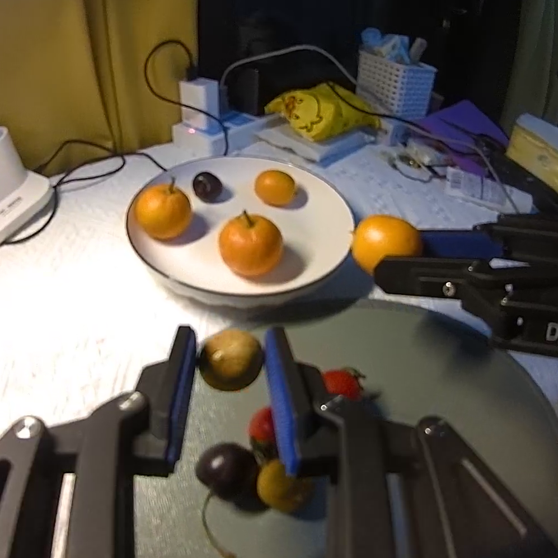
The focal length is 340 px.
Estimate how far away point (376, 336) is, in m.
0.21
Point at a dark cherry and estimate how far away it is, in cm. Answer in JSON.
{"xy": [225, 468], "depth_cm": 12.7}
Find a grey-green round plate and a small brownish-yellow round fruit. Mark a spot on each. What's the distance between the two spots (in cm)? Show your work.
Grey-green round plate: at (455, 395), depth ≈ 16.8 cm
Small brownish-yellow round fruit: at (231, 363), depth ≈ 11.6 cm
Difference across the image ≈ 15.1 cm
Depth difference = 16.8 − 11.6 = 5.2 cm
Straight-line distance = √(difference across the image² + depth difference²) = √(15.1² + 5.2²) = 16.0 cm
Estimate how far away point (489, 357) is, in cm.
18.5
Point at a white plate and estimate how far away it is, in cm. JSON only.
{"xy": [315, 239], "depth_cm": 27.2}
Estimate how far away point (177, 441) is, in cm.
7.2
